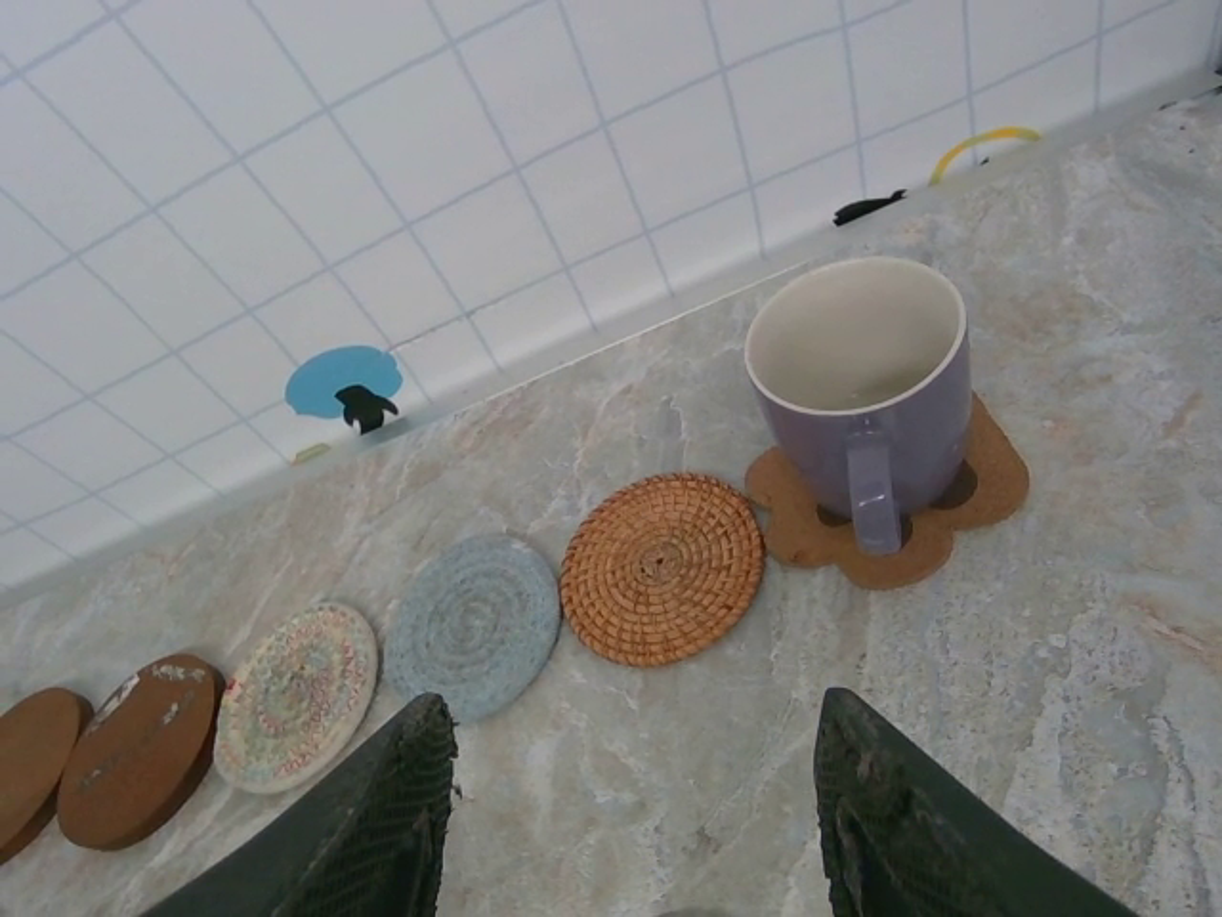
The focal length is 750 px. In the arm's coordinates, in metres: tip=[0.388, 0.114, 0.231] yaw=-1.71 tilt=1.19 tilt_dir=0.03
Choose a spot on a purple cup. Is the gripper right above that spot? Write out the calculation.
Purple cup: at (860, 383)
Going straight down, the gripper lands: below the image
Offset right in the image ≈ 0.041 m
Offset up in the image ≈ 0.233 m
Image right, in the arm's axes = (cos(yaw), sin(yaw)) = (cos(-1.71), sin(-1.71)) = (-0.139, -0.990)
Image up, in the arm's axes = (-sin(yaw), cos(yaw)) = (0.990, -0.139)
Move = offset right × image right + offset up × image up = 0.041 × (-0.139, -0.990) + 0.233 × (0.990, -0.139) = (0.225, -0.073) m
Goal = tip + move = (0.388, 0.114) + (0.225, -0.073) = (0.613, 0.041) m
Length of the move = √(0.225² + (-0.073)²) = 0.237 m
Lined up (within 0.02 m)? 0.237 ≥ 0.02, so no
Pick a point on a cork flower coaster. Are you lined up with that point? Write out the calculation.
Cork flower coaster: at (955, 526)
Going straight down, the gripper lands: below the image
Offset right in the image ≈ 0.063 m
Offset up in the image ≈ 0.154 m
Image right, in the arm's axes = (cos(yaw), sin(yaw)) = (cos(-1.71), sin(-1.71)) = (-0.139, -0.990)
Image up, in the arm's axes = (-sin(yaw), cos(yaw)) = (0.990, -0.139)
Move = offset right × image right + offset up × image up = 0.063 × (-0.139, -0.990) + 0.154 × (0.990, -0.139) = (0.144, -0.084) m
Goal = tip + move = (0.388, 0.114) + (0.144, -0.084) = (0.532, 0.030) m
Length of the move = √(0.144² + (-0.084)²) = 0.167 m
Lined up (within 0.02 m)? 0.167 ≥ 0.02, so no
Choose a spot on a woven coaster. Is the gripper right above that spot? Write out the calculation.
Woven coaster: at (663, 568)
Going straight down, the gripper lands: below the image
Offset right in the image ≈ -0.072 m
Offset up in the image ≈ 0.165 m
Image right, in the arm's axes = (cos(yaw), sin(yaw)) = (cos(-1.71), sin(-1.71)) = (-0.139, -0.990)
Image up, in the arm's axes = (-sin(yaw), cos(yaw)) = (0.990, -0.139)
Move = offset right × image right + offset up × image up = -0.072 × (-0.139, -0.990) + 0.165 × (0.990, -0.139) = (0.173, 0.048) m
Goal = tip + move = (0.388, 0.114) + (0.173, 0.048) = (0.561, 0.162) m
Length of the move = √(0.173² + 0.048²) = 0.180 m
Lined up (within 0.02 m)? 0.180 ≥ 0.02, so no
